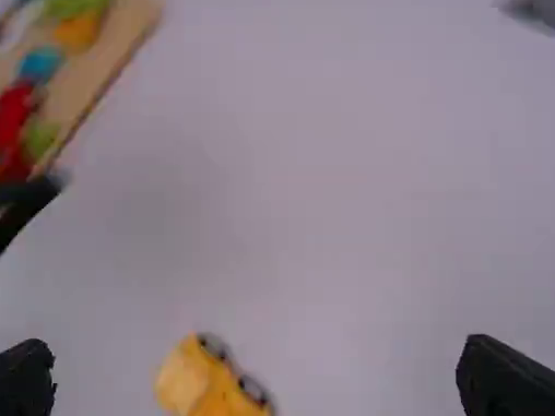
Operator: What's the extra depth of pixel [153, 247] beyond pixel [440, 247] in mm?
Robot: 86
Operator: Of the two, pixel [146, 35] and pixel [261, 86], which is closest to the camera?
Robot: pixel [261, 86]
Operator: Say which is more distant from the camera: pixel [455, 76] or pixel [223, 114].
Robot: pixel [223, 114]
Operator: Find the distance between pixel [284, 67] and the camera. I need it in mm.
Robot: 420
Operator: Give me the direct distance from pixel [153, 247] to pixel [284, 67]. I need it in mm.
Robot: 218
